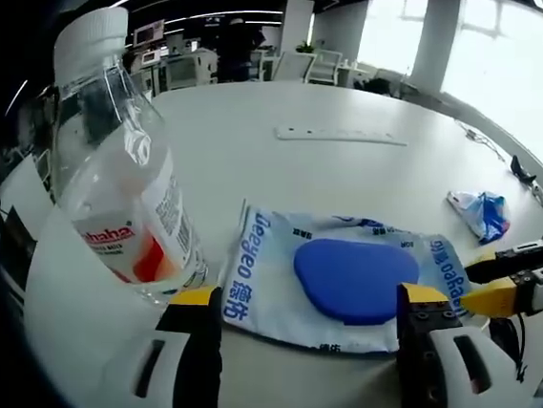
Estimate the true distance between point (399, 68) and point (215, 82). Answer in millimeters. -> 2823 mm.
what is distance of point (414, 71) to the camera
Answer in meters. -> 1.936 m.
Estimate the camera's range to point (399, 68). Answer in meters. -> 2.221 m.
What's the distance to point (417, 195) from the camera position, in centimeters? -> 23.4 cm.
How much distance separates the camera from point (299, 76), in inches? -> 71.5 in.
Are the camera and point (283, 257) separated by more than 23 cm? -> No.
